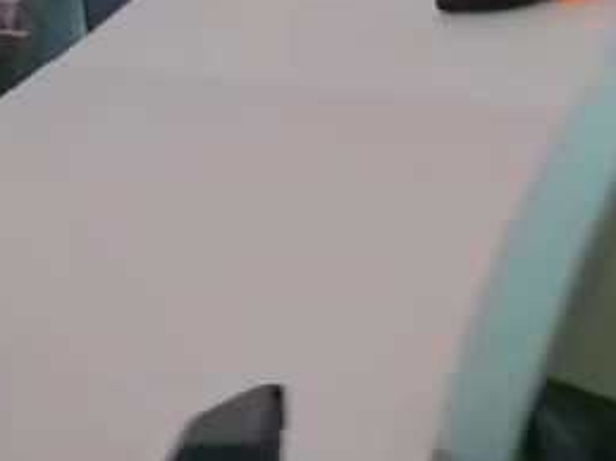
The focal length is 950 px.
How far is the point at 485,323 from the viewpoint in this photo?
9.3cm

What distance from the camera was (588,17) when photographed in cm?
52.2

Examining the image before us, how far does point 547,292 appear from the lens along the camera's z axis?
0.087 m

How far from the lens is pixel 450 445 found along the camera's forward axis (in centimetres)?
9.0

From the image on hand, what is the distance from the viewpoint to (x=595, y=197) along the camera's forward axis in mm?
87
